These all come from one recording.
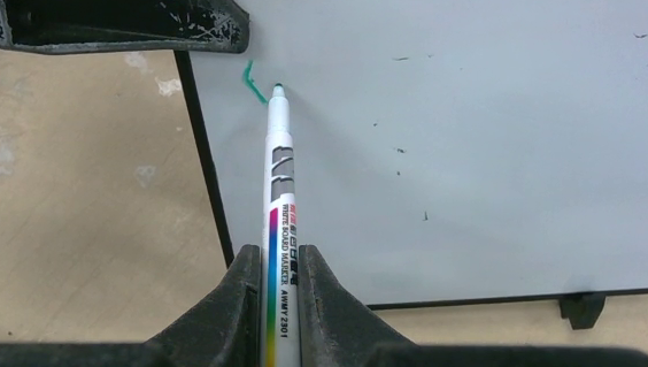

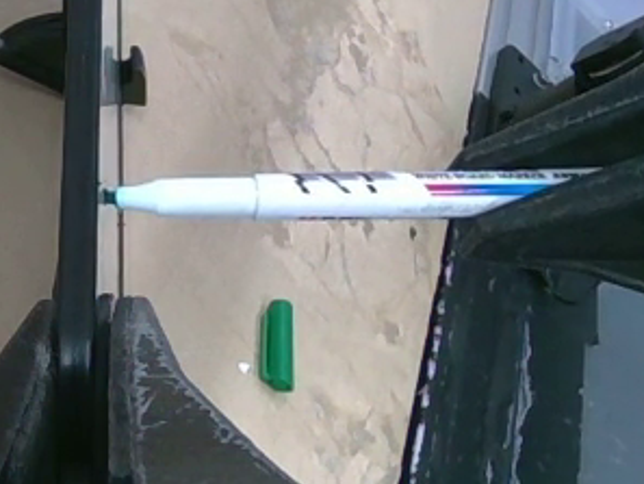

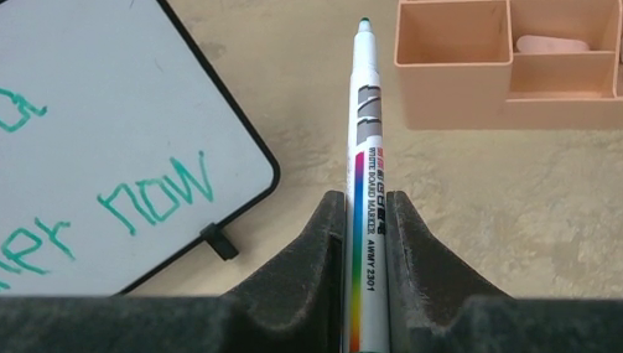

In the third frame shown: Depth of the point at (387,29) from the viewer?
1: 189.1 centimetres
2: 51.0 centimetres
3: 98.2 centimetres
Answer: 2
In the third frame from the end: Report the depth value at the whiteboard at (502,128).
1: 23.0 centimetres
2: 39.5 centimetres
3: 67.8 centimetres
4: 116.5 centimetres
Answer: 1
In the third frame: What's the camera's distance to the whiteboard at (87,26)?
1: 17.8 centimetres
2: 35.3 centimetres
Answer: 2
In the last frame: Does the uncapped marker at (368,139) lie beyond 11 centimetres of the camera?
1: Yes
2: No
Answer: 1
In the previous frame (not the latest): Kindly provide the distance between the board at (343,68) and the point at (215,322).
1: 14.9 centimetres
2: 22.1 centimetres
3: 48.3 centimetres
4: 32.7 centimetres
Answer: 2
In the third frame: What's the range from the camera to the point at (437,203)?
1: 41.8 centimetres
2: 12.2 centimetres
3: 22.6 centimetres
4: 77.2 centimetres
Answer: 1
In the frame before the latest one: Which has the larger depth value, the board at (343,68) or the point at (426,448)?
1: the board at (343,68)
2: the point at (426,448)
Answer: 1
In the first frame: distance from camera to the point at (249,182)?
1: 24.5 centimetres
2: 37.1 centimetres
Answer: 1
